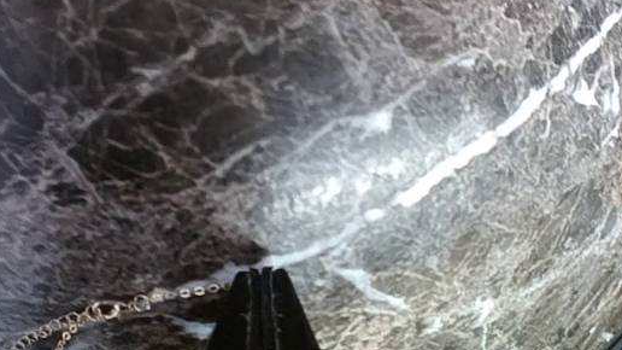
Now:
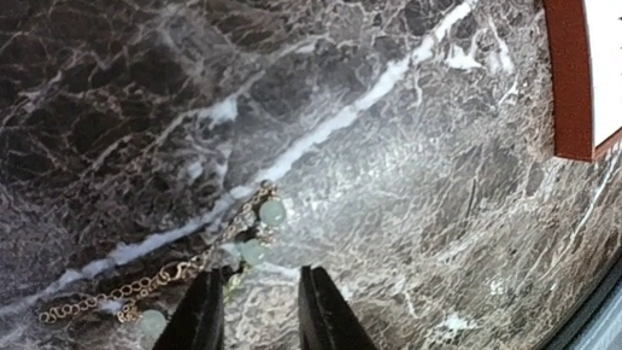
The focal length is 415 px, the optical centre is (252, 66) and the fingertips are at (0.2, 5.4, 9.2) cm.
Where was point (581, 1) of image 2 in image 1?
out of view
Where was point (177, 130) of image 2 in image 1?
[325, 139]
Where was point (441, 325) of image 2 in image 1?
out of view
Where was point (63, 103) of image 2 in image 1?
[191, 89]
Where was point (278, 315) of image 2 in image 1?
[371, 344]
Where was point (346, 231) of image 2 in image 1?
[457, 261]
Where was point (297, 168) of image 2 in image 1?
[433, 193]
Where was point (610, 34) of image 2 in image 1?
out of view
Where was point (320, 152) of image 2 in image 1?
[457, 178]
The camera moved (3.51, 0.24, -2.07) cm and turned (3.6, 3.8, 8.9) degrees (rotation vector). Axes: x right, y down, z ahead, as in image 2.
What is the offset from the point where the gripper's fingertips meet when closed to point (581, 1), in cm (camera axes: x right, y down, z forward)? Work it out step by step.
Match in image 1: out of view, so can't triangulate
Depth by eye: about 14.8 cm
Right of the camera: about 15.2 cm
Down from the camera: about -3.0 cm
From the fingertips = (right, down, depth) - fingertips = (15.2, -3.0, 14.8) - (0.2, 5.4, 9.2) = (15.0, -8.4, 5.6) cm
Between the fingers? no
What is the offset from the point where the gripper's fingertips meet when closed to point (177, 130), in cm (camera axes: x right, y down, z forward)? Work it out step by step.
Match in image 1: (325, 139)
Lens distortion: small
With the camera's turn undone = (325, 139) rotated by (-3.6, -3.8, -8.9) degrees = (310, 155)
Disparity in x = 310 - 177 = 133 px
Pixels from centre = 310 - 252 = 58 px
Depth = (focal length * move right - pixels from centre * move ahead) / disparity = (415 * 3.51 - 58 * (-2.07)) / 133 = (1456.65 - (-120.06)) / 133 = 1576.71 / 133 = 11.9 cm
Right of the camera = (x - centre x) * depth / focal length = (177 - 252) * 11.9 / 415 = -2.2 cm
Down from the camera = (y - centre y) * depth / focal length = (130 - 66) * 11.9 / 415 = 1.8 cm
From the fingertips = (right, down, depth) - fingertips = (-2.2, 1.8, 11.9) - (0.2, 5.4, 9.2) = (-2.4, -3.6, 2.7) cm
Between the fingers? no
